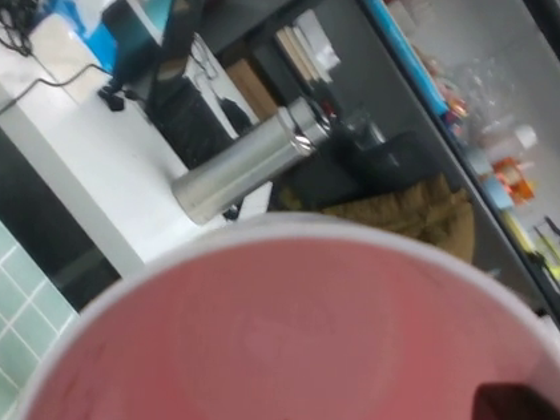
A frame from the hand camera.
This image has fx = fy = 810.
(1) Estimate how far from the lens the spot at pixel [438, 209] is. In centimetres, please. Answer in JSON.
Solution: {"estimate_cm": 183.1}
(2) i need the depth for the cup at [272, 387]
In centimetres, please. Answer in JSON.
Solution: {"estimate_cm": 16.7}
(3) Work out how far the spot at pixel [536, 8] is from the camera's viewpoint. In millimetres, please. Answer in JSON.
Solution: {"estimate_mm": 2553}
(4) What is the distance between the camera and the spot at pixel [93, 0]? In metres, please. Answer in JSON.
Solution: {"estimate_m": 1.010}
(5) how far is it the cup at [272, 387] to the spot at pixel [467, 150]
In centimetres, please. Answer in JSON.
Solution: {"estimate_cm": 247.7}
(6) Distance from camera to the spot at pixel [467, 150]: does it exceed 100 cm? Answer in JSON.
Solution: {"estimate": true}
